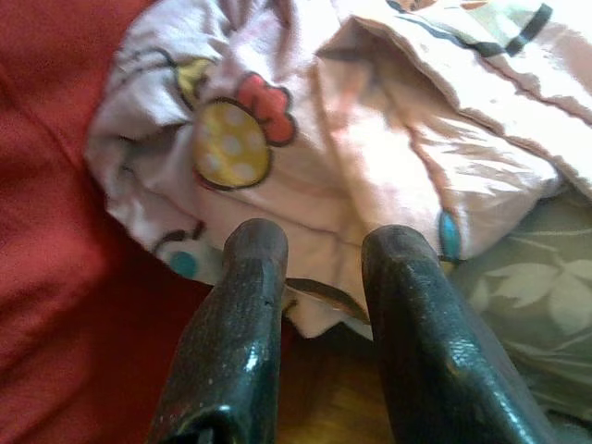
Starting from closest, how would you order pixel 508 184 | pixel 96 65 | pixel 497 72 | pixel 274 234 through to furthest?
pixel 274 234 → pixel 508 184 → pixel 497 72 → pixel 96 65

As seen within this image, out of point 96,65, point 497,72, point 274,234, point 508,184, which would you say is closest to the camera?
point 274,234

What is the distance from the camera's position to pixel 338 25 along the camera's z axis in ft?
0.843

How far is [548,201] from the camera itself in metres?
0.250

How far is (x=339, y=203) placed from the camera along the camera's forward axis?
24.1 centimetres

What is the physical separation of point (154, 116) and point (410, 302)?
273 millimetres

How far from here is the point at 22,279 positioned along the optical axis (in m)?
0.254

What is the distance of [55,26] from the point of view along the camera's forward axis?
0.234 m

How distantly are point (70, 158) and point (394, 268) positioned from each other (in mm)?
290

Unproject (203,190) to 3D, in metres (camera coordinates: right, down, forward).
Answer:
(-0.068, -0.024, 0.272)

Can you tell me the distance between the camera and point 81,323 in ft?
1.031

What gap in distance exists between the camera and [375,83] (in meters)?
0.243

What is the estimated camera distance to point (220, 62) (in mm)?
278

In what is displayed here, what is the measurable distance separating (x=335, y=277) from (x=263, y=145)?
0.104 meters

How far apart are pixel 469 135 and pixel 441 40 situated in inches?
2.64

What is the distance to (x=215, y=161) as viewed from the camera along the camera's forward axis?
0.871 ft

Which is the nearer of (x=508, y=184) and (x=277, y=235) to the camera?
(x=277, y=235)

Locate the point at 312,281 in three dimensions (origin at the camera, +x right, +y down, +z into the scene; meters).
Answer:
(0.011, 0.043, 0.268)

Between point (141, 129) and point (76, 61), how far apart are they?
6.1 cm

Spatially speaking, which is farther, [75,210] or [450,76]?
[75,210]

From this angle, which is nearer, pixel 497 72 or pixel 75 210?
pixel 497 72

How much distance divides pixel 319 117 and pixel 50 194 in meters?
0.203

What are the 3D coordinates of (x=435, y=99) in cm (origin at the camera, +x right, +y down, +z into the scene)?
(9.0, -8.0, 23.8)
